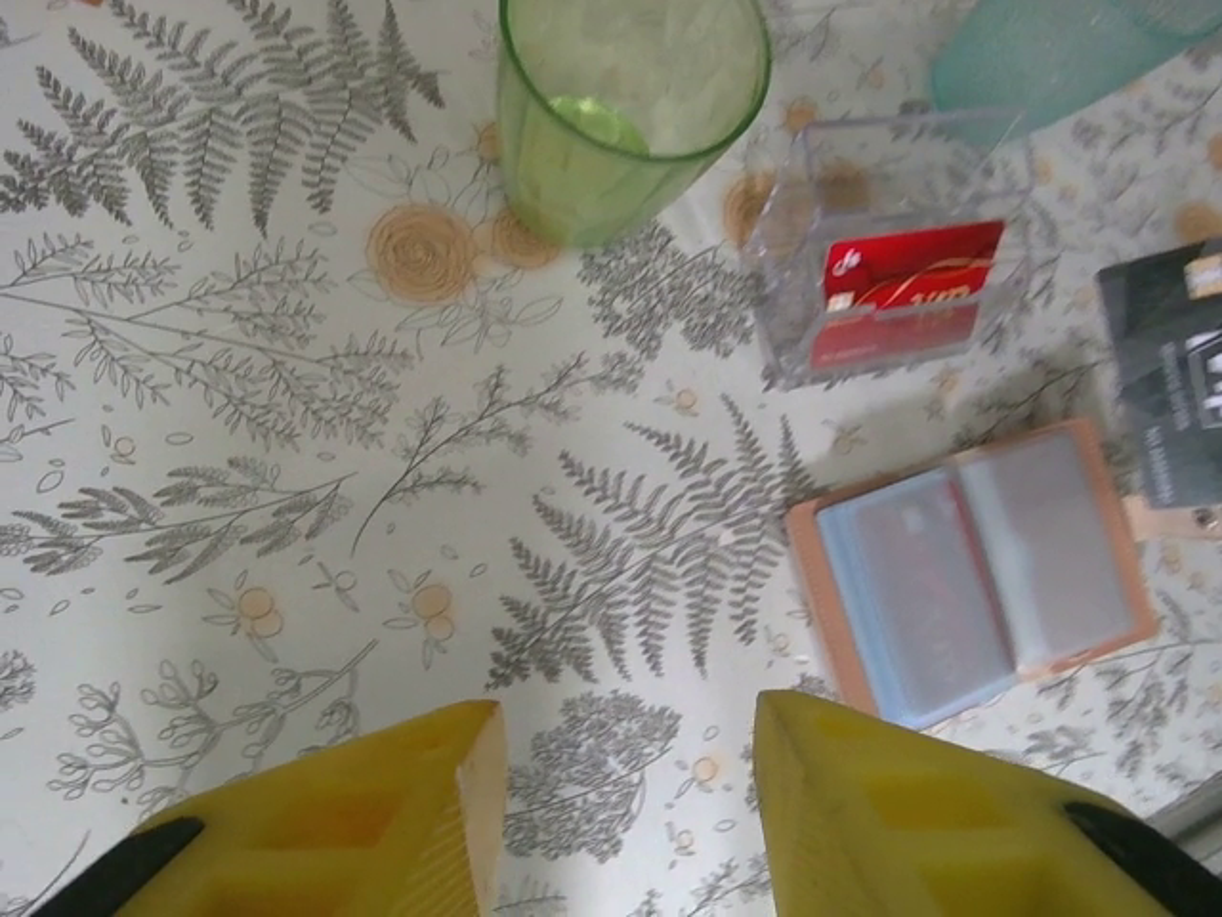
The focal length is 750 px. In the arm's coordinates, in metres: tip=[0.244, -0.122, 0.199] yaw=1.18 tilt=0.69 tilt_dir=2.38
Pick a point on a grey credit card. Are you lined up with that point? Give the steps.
Grey credit card: at (1159, 297)
Spot straight below the gripper: (484, 650)
Offset right in the image ~ 0.191 m
Offset up in the image ~ 0.105 m
Image right, in the arm's axes = (cos(yaw), sin(yaw)) = (cos(1.18), sin(1.18)) = (0.381, 0.925)
Image up, in the arm's axes = (-sin(yaw), cos(yaw)) = (-0.925, 0.381)
Move = offset right * image right + offset up * image up = 0.191 * (0.381, 0.925) + 0.105 * (-0.925, 0.381) = (-0.024, 0.217) m
Goal = tip + move = (0.244, -0.122) + (-0.024, 0.217) = (0.220, 0.095) m
Distance to move = sqrt((-0.024)**2 + 0.217**2) = 0.218 m
Lined up (within 0.02 m)? 0.218 >= 0.02, so no
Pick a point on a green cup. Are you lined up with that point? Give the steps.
Green cup: at (625, 96)
Spot straight below the gripper: (484, 650)
Offset right in the image ~ 0.051 m
Offset up in the image ~ 0.216 m
Image right, in the arm's axes = (cos(yaw), sin(yaw)) = (cos(1.18), sin(1.18)) = (0.381, 0.925)
Image up, in the arm's axes = (-sin(yaw), cos(yaw)) = (-0.925, 0.381)
Move = offset right * image right + offset up * image up = 0.051 * (0.381, 0.925) + 0.216 * (-0.925, 0.381) = (-0.180, 0.129) m
Goal = tip + move = (0.244, -0.122) + (-0.180, 0.129) = (0.064, 0.007) m
Distance to move = sqrt((-0.180)**2 + 0.129**2) = 0.221 m
Lined up (within 0.02 m)? 0.221 >= 0.02, so no
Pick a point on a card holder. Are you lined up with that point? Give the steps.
Card holder: at (969, 574)
Spot straight below the gripper: (484, 650)
Offset right in the image ~ 0.200 m
Offset up in the image ~ 0.025 m
Image right, in the arm's axes = (cos(yaw), sin(yaw)) = (cos(1.18), sin(1.18)) = (0.381, 0.925)
Image up, in the arm's axes = (-sin(yaw), cos(yaw)) = (-0.925, 0.381)
Move = offset right * image right + offset up * image up = 0.200 * (0.381, 0.925) + 0.025 * (-0.925, 0.381) = (0.053, 0.195) m
Goal = tip + move = (0.244, -0.122) + (0.053, 0.195) = (0.297, 0.073) m
Distance to move = sqrt(0.053**2 + 0.195**2) = 0.202 m
Lined up (within 0.02 m)? 0.202 >= 0.02, so no
